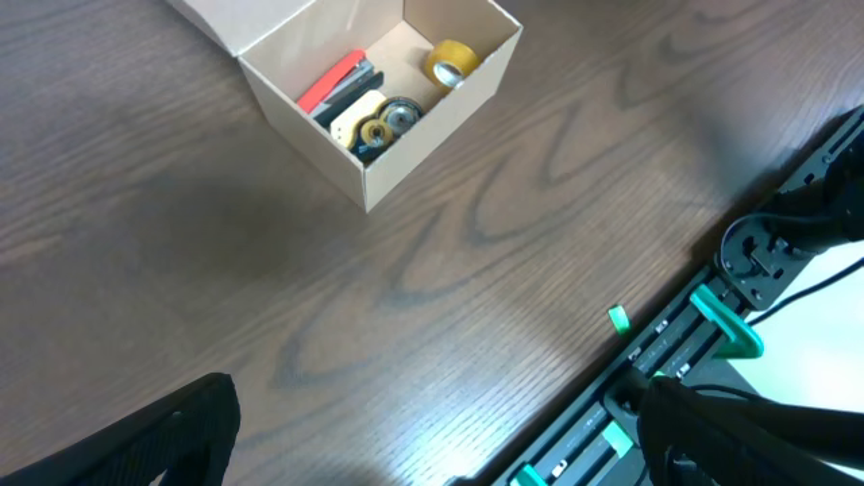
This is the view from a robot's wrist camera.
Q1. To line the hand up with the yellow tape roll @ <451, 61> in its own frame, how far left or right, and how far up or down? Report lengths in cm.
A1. Move the gripper 1.5 centimetres right and 4.5 centimetres up.

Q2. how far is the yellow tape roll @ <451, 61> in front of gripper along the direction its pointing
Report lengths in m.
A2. Still 0.374 metres.

